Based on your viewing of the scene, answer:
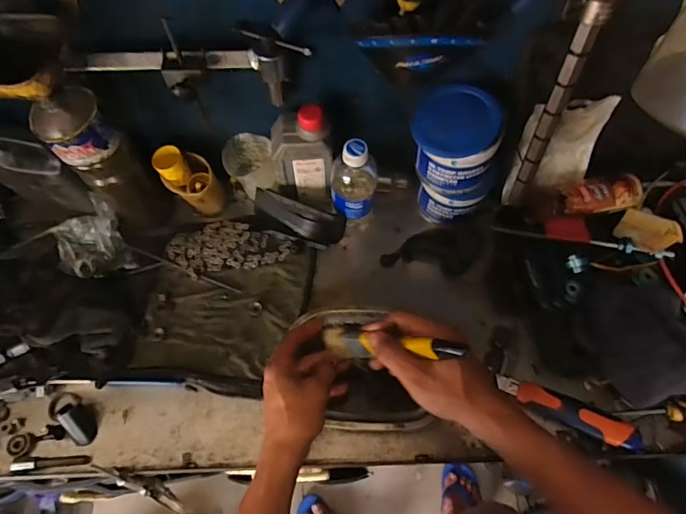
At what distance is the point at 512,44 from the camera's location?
1.666ft

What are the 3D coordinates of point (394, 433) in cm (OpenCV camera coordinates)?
(6.4, 22.0, 56.1)

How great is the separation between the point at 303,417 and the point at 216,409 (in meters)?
0.176

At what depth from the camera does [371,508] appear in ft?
4.254

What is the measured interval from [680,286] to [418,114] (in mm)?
391

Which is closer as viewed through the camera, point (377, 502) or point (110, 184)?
point (110, 184)

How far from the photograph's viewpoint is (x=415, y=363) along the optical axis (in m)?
0.414

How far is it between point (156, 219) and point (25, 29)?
286 mm

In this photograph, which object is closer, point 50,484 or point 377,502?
point 50,484

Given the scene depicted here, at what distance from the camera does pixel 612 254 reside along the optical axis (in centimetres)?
62.3

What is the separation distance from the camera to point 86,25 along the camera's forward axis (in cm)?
46.1

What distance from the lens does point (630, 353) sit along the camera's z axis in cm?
49.9

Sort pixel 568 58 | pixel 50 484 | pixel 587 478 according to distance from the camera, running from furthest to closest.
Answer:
1. pixel 50 484
2. pixel 568 58
3. pixel 587 478

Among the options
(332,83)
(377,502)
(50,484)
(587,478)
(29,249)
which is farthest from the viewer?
(377,502)

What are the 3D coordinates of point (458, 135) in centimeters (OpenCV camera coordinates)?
(13.6, -14.4, 53.3)

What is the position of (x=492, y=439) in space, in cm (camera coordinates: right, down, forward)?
(12.9, 15.7, 39.0)

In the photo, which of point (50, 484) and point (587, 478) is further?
point (50, 484)

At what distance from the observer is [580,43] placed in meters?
0.436

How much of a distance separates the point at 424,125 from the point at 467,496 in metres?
1.111

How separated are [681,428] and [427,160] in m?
0.450

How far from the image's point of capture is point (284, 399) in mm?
458

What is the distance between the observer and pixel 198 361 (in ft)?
1.969

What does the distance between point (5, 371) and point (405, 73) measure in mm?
644
